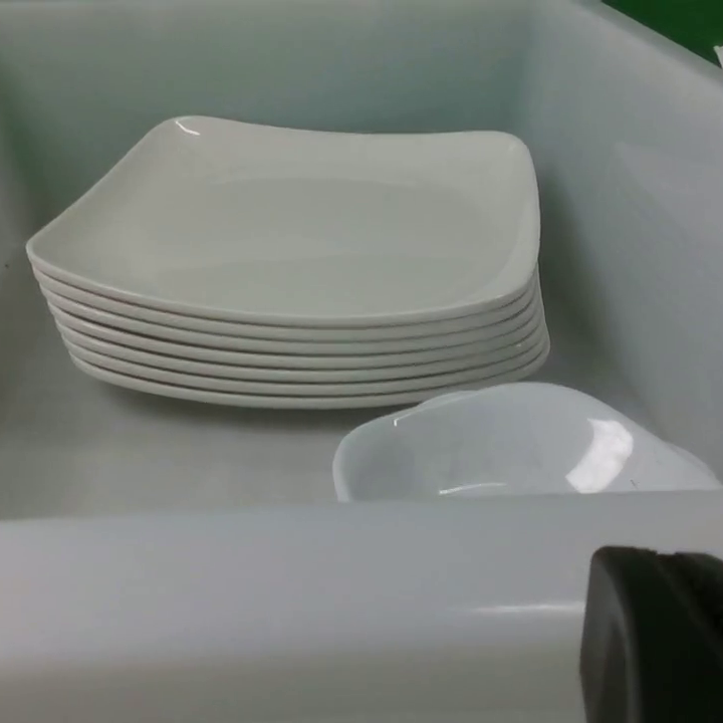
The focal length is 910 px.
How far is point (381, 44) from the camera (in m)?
0.577
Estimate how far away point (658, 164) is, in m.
0.426
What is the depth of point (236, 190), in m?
0.523
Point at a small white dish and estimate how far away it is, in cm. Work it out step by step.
Pixel: (258, 224)
Endpoints: (64, 212), (538, 236)
Size in the image = √((538 − 64)² + (236 − 212)²) = 475 px
Real size ≈ 24.0 cm
Distance from the camera = focal length × real size / size in the image = 910 × 24.0 / 475 = 46.0 cm
